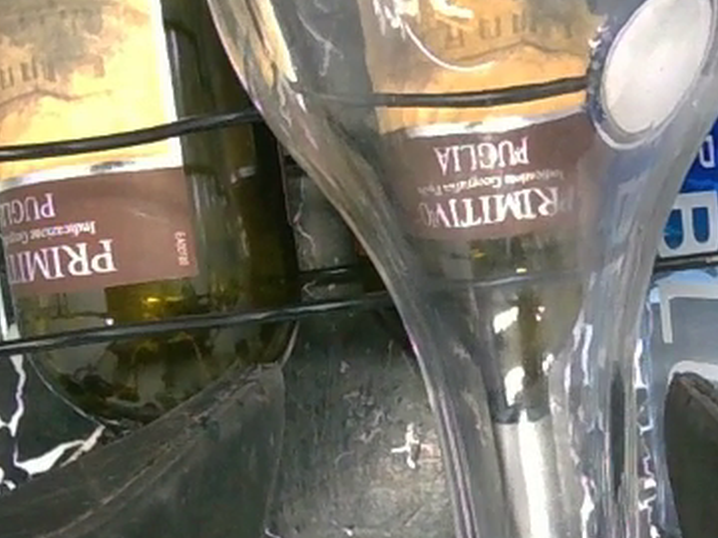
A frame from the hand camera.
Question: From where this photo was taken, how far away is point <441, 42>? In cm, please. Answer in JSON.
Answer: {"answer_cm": 12.4}

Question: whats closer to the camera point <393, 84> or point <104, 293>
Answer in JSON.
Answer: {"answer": "point <393, 84>"}

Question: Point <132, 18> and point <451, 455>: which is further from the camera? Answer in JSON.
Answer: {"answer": "point <132, 18>"}

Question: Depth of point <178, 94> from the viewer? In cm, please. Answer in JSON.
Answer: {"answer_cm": 21.3}

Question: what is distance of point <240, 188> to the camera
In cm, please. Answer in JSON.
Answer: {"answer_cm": 22.4}

